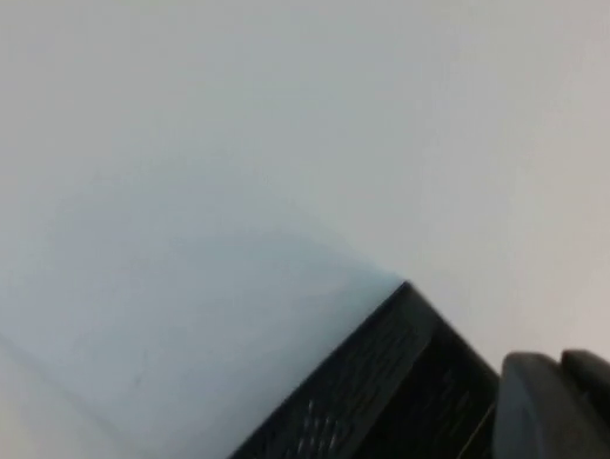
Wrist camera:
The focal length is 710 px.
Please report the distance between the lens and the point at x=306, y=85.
22.2 inches

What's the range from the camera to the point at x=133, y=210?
22.5 inches

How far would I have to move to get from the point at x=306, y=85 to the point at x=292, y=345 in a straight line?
9.3 inches

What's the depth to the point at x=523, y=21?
23.1 inches

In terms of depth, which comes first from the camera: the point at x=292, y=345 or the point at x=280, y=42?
the point at x=280, y=42

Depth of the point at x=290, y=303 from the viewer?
24.9 inches

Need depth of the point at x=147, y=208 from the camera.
22.6 inches

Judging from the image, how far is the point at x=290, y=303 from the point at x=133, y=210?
6.4 inches

